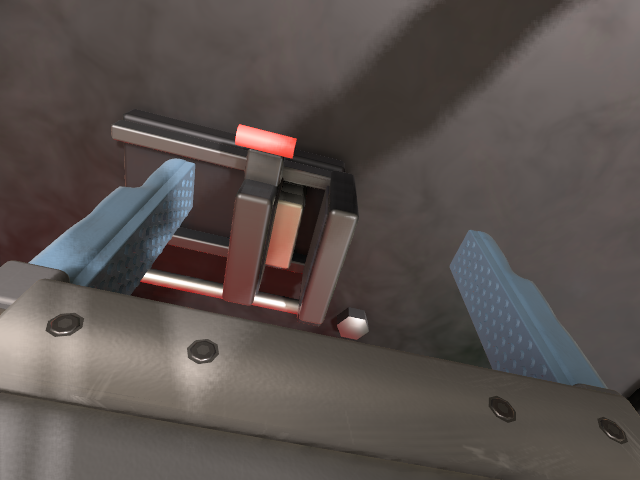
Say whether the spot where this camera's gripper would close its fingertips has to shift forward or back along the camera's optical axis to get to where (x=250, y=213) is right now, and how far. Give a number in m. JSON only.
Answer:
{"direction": "forward", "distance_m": 0.145}

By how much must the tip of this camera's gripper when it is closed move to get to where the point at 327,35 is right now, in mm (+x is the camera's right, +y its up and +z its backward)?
(2, 172, -178)

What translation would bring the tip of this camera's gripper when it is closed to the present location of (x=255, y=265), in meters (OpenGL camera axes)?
(-0.061, -0.031, -0.173)

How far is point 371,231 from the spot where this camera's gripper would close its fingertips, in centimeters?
28.8

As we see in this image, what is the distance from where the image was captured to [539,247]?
0.438 metres

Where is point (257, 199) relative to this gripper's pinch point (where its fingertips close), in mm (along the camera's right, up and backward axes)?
(-53, 23, -140)

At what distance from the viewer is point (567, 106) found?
1.161ft

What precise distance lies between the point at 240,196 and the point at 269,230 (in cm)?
4.2

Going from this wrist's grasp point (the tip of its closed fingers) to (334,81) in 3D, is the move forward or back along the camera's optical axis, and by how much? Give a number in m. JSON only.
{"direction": "forward", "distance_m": 0.198}

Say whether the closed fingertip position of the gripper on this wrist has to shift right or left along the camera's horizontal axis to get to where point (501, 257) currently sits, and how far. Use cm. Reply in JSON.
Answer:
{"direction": "right", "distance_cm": 6.2}

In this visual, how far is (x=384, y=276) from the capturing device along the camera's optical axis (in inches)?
18.49

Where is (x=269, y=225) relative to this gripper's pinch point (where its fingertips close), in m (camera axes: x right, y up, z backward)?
(-0.047, 0.003, -0.162)

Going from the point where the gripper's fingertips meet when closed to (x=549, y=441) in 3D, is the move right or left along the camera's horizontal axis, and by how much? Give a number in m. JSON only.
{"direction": "right", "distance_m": 0.032}

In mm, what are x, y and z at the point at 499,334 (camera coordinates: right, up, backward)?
(56, -30, -117)

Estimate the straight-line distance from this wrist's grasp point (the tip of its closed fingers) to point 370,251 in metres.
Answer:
0.304

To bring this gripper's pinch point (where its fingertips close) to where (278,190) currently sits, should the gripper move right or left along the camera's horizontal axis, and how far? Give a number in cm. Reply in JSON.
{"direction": "left", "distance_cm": 4.1}

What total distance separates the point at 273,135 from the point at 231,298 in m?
0.156

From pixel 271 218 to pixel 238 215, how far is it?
0.028 m

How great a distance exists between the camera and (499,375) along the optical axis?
0.227 ft

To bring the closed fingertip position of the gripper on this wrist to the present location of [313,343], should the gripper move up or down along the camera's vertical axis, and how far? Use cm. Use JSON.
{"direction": "down", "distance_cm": 2.7}
